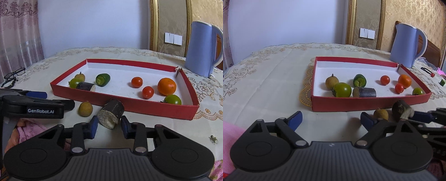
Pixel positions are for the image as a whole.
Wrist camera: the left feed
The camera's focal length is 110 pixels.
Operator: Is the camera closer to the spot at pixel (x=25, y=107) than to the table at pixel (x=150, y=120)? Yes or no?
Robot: yes
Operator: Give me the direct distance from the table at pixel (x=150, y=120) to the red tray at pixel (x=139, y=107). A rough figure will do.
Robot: 3 cm
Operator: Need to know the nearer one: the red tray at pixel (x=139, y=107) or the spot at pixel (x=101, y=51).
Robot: the red tray at pixel (x=139, y=107)
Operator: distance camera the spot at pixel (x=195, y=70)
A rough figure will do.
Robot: 35 cm
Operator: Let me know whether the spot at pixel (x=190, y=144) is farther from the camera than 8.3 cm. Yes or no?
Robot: no
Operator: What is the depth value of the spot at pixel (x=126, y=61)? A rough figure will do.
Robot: 34 cm
